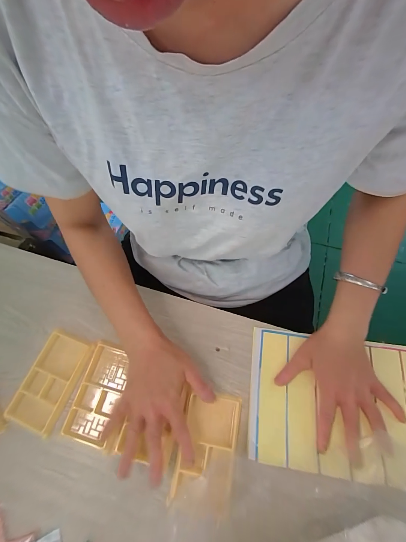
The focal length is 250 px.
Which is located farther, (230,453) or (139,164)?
(230,453)

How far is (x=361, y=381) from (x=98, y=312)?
0.412 metres

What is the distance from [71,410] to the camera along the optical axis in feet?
1.174

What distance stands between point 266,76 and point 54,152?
0.210m

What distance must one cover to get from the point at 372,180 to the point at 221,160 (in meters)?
0.161

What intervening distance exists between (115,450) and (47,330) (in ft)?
0.716

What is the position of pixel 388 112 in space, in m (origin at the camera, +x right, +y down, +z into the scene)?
(0.126, -0.107, 0.167)

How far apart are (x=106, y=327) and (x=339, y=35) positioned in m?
0.424

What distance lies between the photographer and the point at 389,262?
0.330 meters

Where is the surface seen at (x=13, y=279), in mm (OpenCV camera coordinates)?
(-360, 16, 469)

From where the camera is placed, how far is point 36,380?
15.10 inches

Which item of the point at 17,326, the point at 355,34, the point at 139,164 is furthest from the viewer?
the point at 17,326

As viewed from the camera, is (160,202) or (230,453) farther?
(230,453)

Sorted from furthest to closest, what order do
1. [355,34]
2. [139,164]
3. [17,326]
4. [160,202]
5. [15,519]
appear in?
[17,326] → [15,519] → [160,202] → [139,164] → [355,34]

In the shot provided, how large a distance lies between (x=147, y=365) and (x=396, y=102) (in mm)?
343

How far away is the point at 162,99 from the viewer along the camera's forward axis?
0.555 ft

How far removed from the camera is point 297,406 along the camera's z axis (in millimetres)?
348

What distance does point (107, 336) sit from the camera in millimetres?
400

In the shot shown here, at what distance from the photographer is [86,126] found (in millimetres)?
195

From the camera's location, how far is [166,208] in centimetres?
23.0

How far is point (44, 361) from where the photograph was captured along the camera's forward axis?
1.287ft

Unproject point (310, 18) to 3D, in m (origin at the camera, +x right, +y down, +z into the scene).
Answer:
(0.058, -0.136, 0.133)

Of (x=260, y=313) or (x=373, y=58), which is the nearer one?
(x=373, y=58)
